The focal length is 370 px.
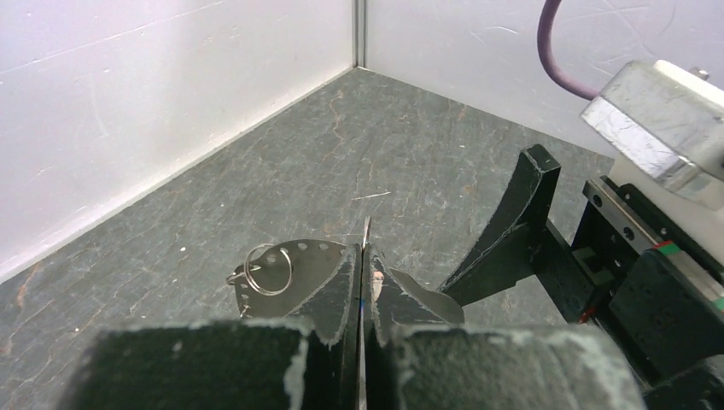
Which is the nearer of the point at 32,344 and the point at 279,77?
the point at 32,344

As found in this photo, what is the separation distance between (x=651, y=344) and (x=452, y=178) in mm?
532

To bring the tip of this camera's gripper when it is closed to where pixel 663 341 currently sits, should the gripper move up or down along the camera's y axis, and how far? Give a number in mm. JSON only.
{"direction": "down", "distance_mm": 34}

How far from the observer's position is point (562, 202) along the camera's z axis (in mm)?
637

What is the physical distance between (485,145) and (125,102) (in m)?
0.637

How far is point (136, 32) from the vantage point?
53.9 centimetres

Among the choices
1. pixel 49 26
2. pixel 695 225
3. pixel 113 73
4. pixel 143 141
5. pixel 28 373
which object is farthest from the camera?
pixel 143 141

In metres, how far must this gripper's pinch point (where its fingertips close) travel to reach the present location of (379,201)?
0.480

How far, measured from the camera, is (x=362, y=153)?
0.715 metres

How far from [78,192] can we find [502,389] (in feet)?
2.321

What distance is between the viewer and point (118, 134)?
1.899ft

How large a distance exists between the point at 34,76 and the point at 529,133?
2.709 ft

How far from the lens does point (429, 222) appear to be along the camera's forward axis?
59.7 cm

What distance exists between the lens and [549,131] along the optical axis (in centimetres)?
78.3

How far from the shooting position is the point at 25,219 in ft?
1.717

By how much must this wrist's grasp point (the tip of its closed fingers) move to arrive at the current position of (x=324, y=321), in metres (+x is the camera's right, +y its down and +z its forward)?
(-0.007, 0.005, -0.072)

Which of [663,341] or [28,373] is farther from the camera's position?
[28,373]

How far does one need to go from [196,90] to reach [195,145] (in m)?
0.103

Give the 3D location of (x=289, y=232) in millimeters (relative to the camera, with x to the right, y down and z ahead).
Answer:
(-122, 42, 579)

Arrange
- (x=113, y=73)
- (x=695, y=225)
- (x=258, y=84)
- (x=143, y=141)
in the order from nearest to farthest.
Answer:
(x=695, y=225), (x=113, y=73), (x=143, y=141), (x=258, y=84)

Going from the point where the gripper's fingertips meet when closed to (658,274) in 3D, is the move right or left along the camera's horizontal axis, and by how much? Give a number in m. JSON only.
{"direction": "right", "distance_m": 0.111}

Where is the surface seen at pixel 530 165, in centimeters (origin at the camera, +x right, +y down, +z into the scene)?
(7.9, -2.0, 17.9)

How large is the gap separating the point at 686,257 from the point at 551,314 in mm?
398

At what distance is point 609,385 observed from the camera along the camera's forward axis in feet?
0.098

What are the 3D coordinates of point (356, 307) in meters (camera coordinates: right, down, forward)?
(-0.003, 0.024, 0.088)

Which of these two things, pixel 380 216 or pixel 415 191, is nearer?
pixel 380 216

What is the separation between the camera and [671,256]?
0.443ft
